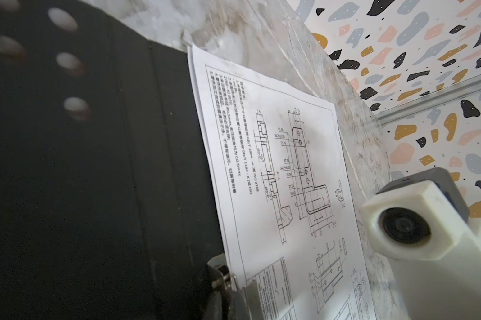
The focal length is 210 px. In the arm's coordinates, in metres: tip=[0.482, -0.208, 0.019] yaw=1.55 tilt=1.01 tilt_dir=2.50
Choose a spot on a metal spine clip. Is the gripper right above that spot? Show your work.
Metal spine clip: pixel (224, 274)
Going straight down, the gripper lands at: (218, 305)
Gap right in the image ≈ 0.003 m
Gap up in the image ≈ 0.012 m
Image right, in the arm's axes = (cos(yaw), sin(yaw)) = (cos(1.55), sin(1.55)) = (0.021, 1.000)
Image up, in the arm's axes = (-sin(yaw), cos(yaw)) = (-1.000, 0.021)
Move = gap right × image right + gap up × image up = 0.003 × (0.021, 1.000) + 0.012 × (-1.000, 0.021) = (-0.012, 0.003) m
New position = tip + move = (0.482, -0.208) + (-0.012, 0.003) = (0.470, -0.205) m
Length of the move = √((-0.012)² + 0.003²) = 0.012 m
Lined up (within 0.02 m)? 0.012 < 0.02, so yes
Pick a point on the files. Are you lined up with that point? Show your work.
Files: pixel (272, 168)
Going straight down, the gripper lands at: (218, 305)
Gap right in the image ≈ 0.049 m
Gap up in the image ≈ 0.076 m
Image right, in the arm's axes = (cos(yaw), sin(yaw)) = (cos(1.55), sin(1.55)) = (0.021, 1.000)
Image up, in the arm's axes = (-sin(yaw), cos(yaw)) = (-1.000, 0.021)
Move = gap right × image right + gap up × image up = 0.049 × (0.021, 1.000) + 0.076 × (-1.000, 0.021) = (-0.075, 0.051) m
New position = tip + move = (0.482, -0.208) + (-0.075, 0.051) = (0.407, -0.157) m
Length of the move = √((-0.075)² + 0.051²) = 0.091 m
Lined up (within 0.02 m)? 0.091 ≥ 0.02, so no
